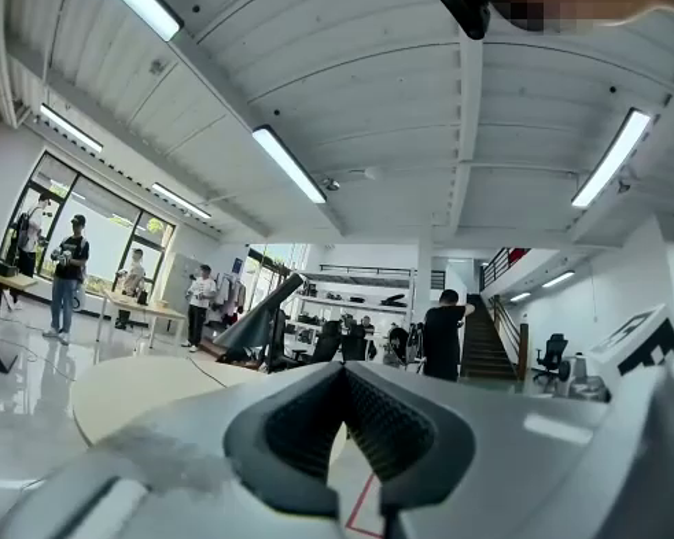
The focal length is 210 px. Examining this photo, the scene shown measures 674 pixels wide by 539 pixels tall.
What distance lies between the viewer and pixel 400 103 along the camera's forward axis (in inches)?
46.39

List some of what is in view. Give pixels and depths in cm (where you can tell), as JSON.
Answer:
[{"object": "table", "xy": [139, 386]}, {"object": "lamp", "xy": [257, 320], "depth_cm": 52.3}]

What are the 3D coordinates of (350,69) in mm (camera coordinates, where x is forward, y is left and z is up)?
(991, -94, 1285)

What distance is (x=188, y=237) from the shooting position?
3.531 meters

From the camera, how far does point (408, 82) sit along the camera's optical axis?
101.5cm

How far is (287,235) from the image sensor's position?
3.660m

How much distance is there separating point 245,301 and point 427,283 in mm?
4007

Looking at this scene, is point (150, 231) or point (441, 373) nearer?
point (441, 373)

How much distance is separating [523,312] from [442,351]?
409.2cm

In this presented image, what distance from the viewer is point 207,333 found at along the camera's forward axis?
3917 mm

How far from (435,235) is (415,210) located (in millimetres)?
519

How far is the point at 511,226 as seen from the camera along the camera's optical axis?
230.6cm

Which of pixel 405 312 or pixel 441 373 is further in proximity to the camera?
pixel 405 312

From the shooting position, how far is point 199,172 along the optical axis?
227.7 centimetres

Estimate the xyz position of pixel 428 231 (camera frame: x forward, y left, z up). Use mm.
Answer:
(2687, -1270, 520)

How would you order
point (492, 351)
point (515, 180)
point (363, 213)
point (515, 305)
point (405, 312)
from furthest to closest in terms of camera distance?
point (515, 305) → point (492, 351) → point (363, 213) → point (405, 312) → point (515, 180)

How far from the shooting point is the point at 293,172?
5.582 feet

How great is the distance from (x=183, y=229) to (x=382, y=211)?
3690 mm
